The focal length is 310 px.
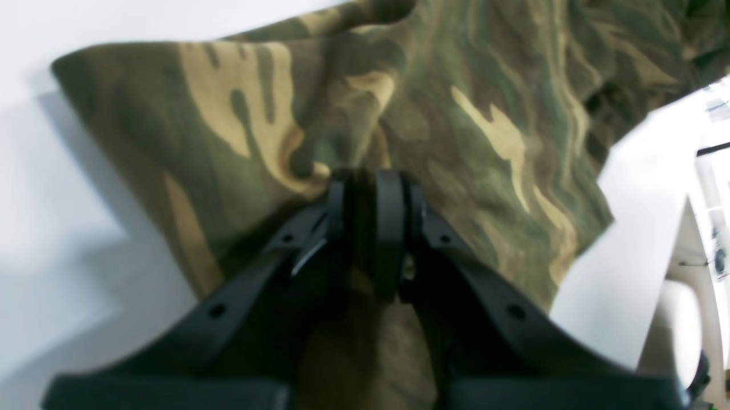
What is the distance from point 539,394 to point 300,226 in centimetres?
6.7

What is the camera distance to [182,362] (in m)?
0.05

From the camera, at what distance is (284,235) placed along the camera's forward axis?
0.09 metres

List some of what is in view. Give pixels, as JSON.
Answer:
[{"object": "t-shirt", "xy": [468, 126]}]

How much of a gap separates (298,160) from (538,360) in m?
0.09

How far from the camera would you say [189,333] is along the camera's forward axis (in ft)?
0.18

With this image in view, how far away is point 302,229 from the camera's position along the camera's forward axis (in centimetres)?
8.8

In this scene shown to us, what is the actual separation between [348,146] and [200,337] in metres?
0.08

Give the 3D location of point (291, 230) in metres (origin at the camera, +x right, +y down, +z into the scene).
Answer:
(-0.022, 0.006, 0.087)

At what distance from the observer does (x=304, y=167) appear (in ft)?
0.35

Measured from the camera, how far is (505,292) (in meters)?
0.07

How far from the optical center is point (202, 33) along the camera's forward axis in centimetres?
11.1

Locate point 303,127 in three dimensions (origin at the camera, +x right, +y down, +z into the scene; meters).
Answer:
(-0.024, -0.029, 0.110)

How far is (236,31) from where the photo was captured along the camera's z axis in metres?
0.12

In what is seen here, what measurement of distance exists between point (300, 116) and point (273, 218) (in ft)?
0.12
